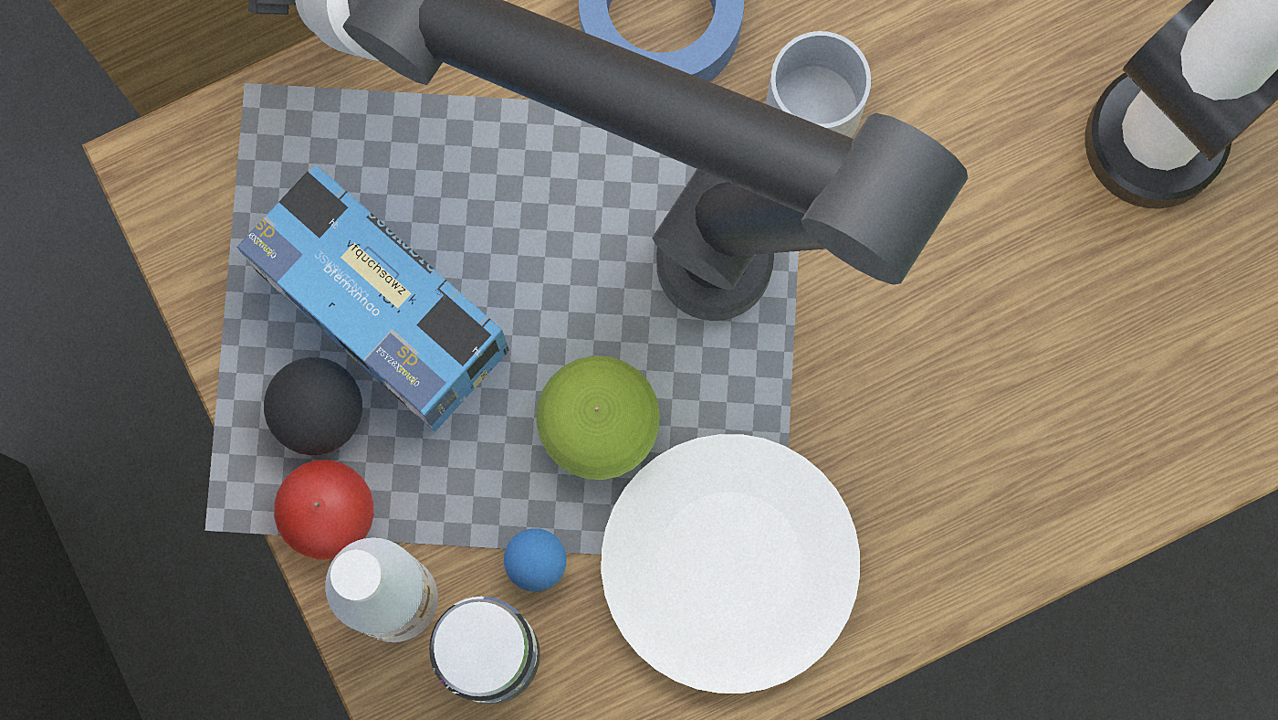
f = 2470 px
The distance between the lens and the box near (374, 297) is 5.4 ft.
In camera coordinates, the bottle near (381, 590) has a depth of 4.9 ft.
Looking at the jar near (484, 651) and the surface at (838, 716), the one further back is the surface at (838, 716).
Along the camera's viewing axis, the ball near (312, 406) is 5.4 ft out.
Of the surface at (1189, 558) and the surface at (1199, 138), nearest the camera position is the surface at (1199, 138).
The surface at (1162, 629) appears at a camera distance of 8.6 ft.
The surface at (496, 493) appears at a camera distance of 5.6 ft.
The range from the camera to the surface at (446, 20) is 4.7 ft.
